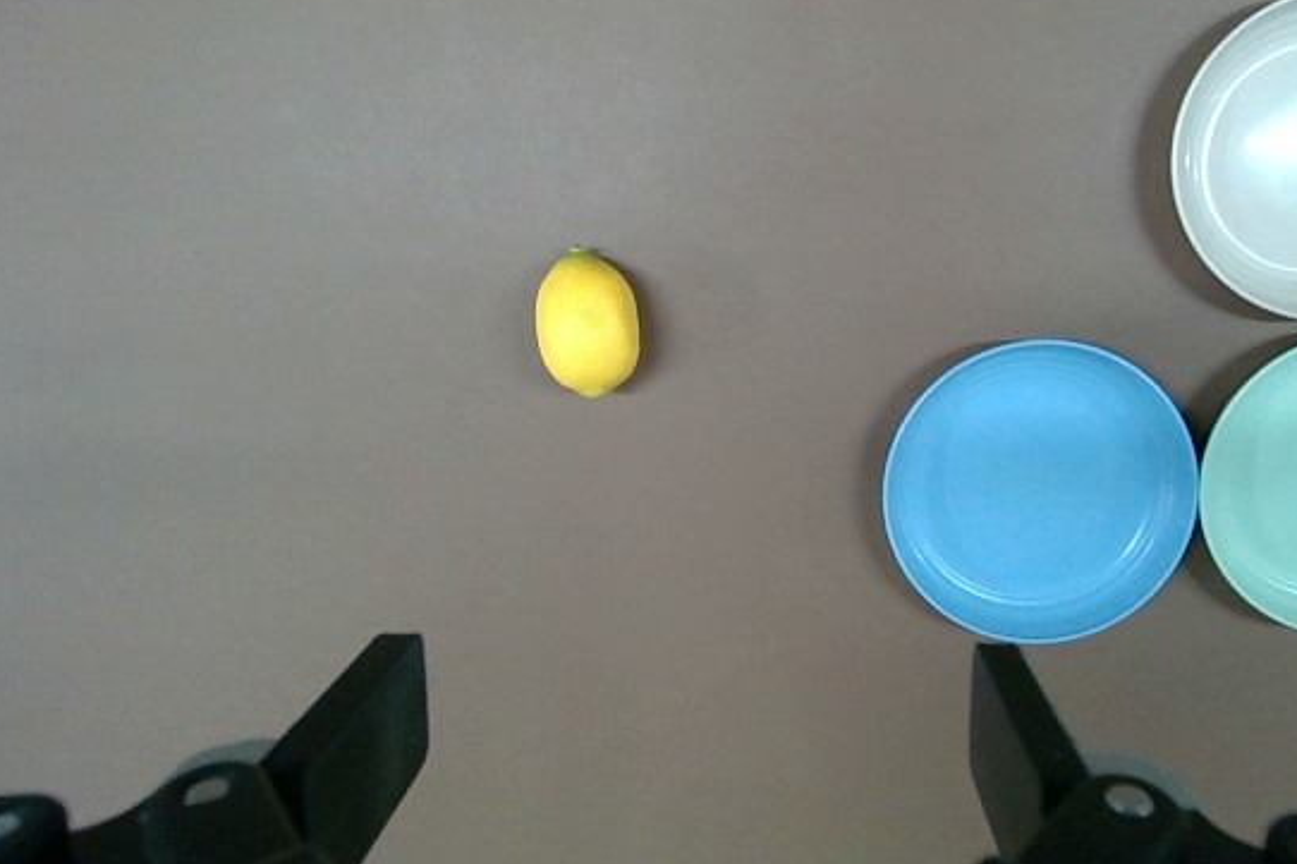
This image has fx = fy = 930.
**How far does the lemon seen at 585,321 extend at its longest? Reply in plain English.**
I'd say 91 millimetres.

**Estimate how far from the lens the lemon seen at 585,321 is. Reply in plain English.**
Somewhere near 549 millimetres.

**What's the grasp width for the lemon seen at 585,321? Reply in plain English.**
About 65 millimetres across.

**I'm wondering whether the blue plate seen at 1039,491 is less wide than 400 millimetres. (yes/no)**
Yes.

